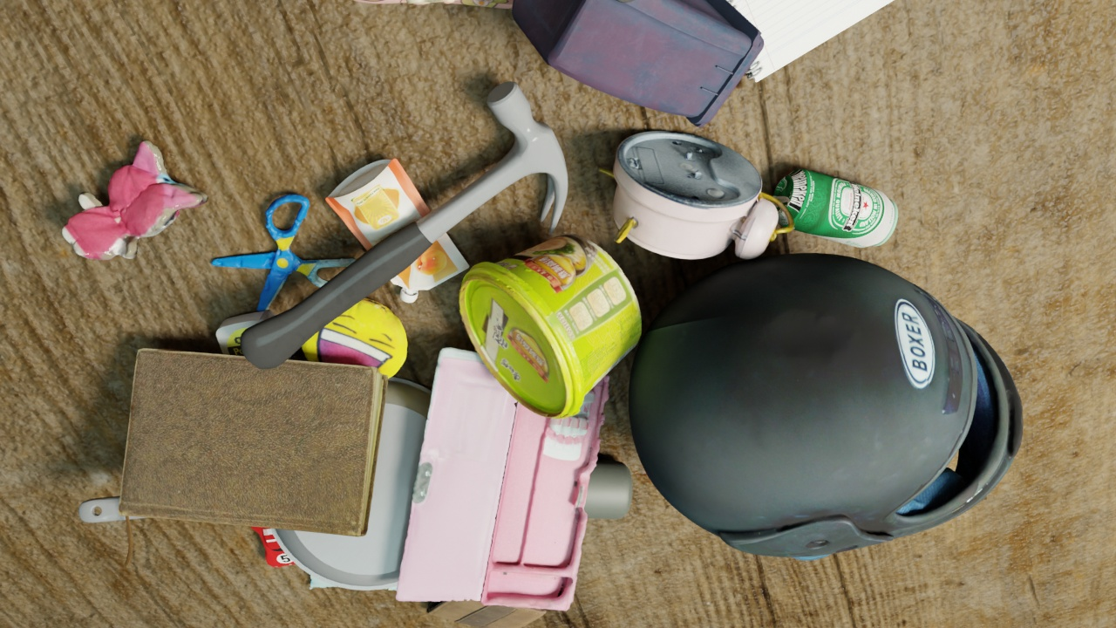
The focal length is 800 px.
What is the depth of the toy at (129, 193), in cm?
63.5
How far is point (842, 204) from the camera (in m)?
0.674
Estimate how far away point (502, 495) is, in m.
0.729
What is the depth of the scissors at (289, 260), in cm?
69.0
